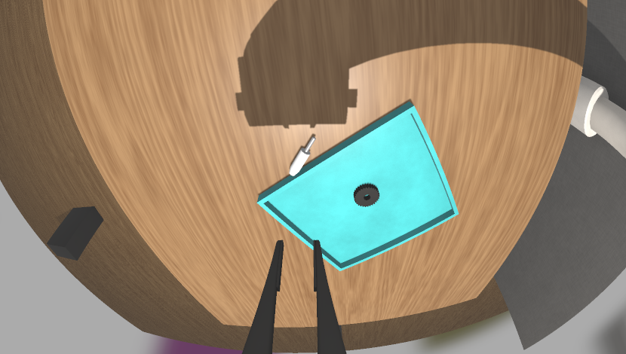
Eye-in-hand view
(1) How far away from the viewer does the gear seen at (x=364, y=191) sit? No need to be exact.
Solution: Approximately 27 cm.
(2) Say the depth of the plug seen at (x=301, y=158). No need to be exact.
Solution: Approximately 24 cm.
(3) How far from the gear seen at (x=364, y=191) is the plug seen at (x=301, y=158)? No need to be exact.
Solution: Roughly 8 cm in a straight line.
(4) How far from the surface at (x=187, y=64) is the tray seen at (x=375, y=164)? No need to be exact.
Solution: That's roughly 22 cm.
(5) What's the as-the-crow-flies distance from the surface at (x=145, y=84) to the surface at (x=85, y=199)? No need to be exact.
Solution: About 220 cm, straight-line.
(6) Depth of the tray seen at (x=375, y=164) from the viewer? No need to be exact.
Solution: Roughly 26 cm.
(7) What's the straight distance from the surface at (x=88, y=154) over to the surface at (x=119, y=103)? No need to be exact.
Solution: Somewhere around 169 cm.
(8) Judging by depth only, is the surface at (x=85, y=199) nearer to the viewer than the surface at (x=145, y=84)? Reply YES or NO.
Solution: NO
